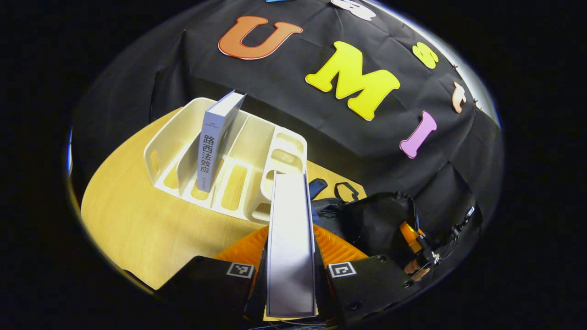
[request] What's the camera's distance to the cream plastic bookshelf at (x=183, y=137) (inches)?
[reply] 12.2 in
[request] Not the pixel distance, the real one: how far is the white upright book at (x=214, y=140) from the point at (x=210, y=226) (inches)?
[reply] 8.8 in
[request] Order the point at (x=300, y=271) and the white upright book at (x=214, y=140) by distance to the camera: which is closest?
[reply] the point at (x=300, y=271)
